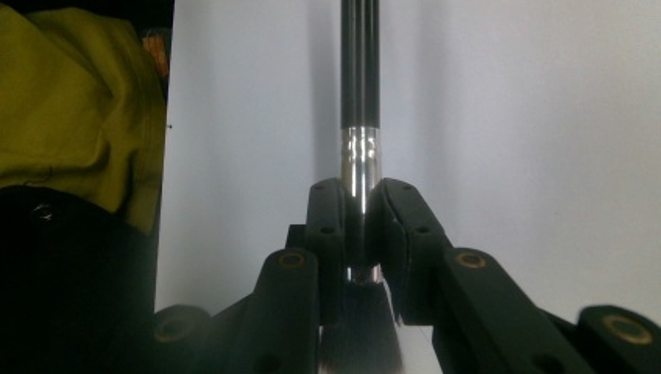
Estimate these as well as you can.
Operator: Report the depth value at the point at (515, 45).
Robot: 6.2 inches.
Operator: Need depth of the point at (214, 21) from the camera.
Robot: 6.9 inches.
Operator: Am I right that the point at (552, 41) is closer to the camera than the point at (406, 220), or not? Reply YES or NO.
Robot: NO.
